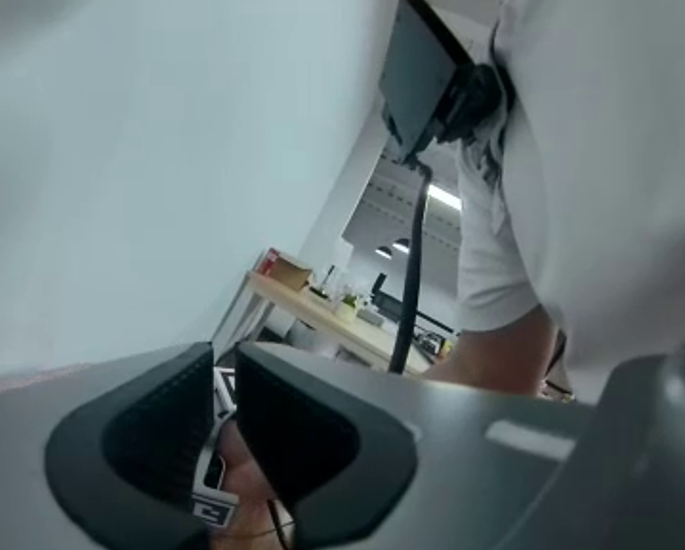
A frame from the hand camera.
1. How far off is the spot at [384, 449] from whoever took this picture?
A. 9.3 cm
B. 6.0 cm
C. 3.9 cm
B. 6.0 cm
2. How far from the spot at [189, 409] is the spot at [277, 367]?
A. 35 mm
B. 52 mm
A. 35 mm
